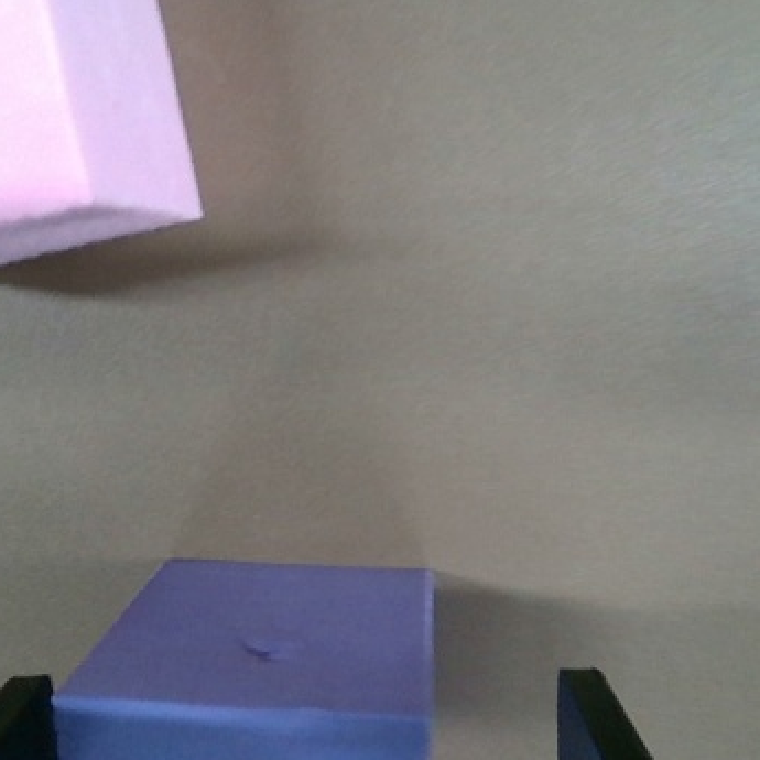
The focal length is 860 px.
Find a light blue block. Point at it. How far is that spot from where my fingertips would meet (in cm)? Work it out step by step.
Where the fingertips would meet: pixel (308, 688), depth: about 16.4 cm
Light blue block: pixel (243, 728), depth: about 12.7 cm
Forward = object depth - fingertip depth = 12.7 - 16.4 = -3.7 cm
Right of the fingertips: about -0.7 cm
Down from the fingertips: about -0.7 cm
Distance = sqrt(forward^2 + right^2 + down^2) = sqrt((-3.7)^2 + (-0.7)^2 + (-0.7)^2) = 3.8 cm
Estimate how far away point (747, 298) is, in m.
0.170
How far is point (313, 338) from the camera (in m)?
0.179
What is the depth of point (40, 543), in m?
0.193
